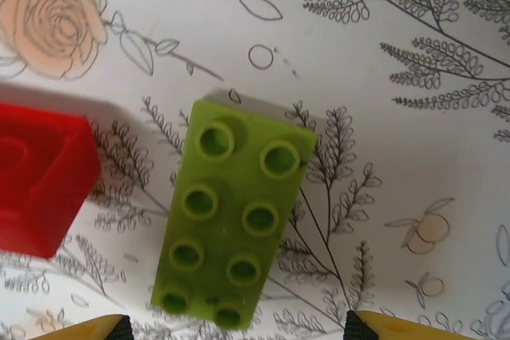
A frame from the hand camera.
To drag the red brick at (15, 197) toward the middle of the image, which side of it do you hold, right or left?
=> right
If this photo were flipped vertically, which side would the red brick at (15, 197) be on, left or right?
=> left
